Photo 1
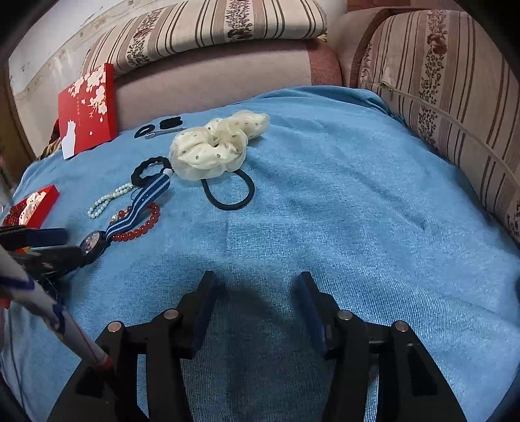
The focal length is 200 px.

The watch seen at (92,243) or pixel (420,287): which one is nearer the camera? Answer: pixel (420,287)
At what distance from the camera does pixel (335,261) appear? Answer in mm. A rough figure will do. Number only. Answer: 124
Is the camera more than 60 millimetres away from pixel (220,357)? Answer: Yes.
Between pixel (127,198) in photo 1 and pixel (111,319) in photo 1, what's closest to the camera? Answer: pixel (111,319) in photo 1
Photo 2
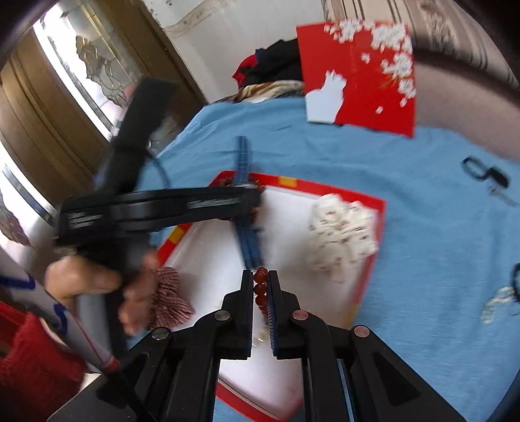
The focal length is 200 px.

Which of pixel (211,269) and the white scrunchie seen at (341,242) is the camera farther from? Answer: pixel (211,269)
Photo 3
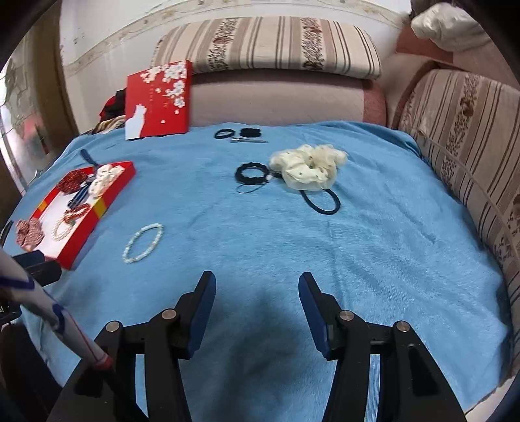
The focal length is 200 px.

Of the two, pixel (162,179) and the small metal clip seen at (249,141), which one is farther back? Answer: small metal clip seen at (249,141)
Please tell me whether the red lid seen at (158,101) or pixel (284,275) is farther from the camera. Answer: red lid seen at (158,101)
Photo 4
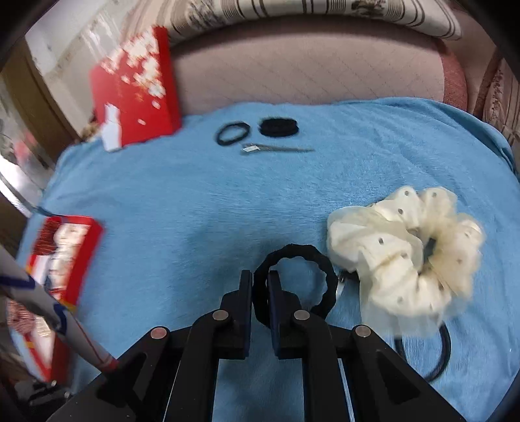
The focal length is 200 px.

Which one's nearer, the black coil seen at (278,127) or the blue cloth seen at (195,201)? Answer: blue cloth
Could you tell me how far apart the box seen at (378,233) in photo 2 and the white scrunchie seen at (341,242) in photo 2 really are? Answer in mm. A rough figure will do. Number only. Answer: 46
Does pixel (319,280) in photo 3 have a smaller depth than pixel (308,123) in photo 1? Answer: Yes.
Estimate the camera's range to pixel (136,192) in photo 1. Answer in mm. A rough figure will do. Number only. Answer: 211
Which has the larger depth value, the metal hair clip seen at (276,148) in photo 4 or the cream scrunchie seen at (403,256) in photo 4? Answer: metal hair clip
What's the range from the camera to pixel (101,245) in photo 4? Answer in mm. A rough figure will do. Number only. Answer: 207
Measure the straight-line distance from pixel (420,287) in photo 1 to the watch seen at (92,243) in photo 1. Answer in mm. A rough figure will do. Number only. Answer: 283
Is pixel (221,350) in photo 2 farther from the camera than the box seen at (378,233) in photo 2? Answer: No.
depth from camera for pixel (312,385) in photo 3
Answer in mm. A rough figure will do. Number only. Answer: 118
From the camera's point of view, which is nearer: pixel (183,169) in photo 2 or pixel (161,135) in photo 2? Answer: pixel (183,169) in photo 2
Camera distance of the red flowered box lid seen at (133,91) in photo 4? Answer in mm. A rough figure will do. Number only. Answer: 266
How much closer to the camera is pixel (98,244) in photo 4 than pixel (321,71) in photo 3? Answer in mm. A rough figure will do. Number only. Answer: 215
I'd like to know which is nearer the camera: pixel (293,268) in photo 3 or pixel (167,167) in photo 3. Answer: pixel (293,268) in photo 3
